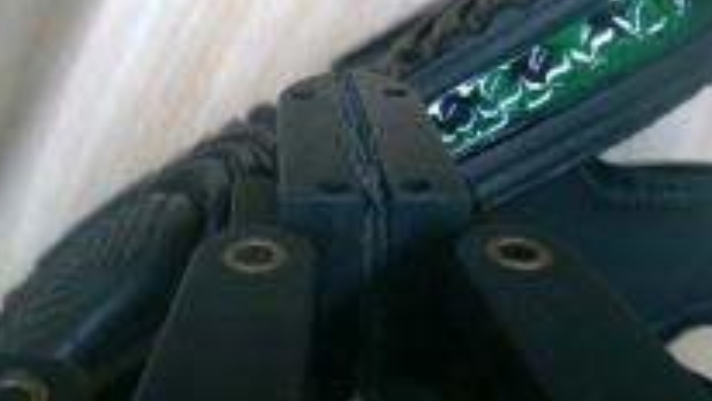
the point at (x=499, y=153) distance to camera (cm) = 15.3
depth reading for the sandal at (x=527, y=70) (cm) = 15.1
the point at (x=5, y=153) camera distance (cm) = 17.3
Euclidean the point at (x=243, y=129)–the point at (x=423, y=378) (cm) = 9.7
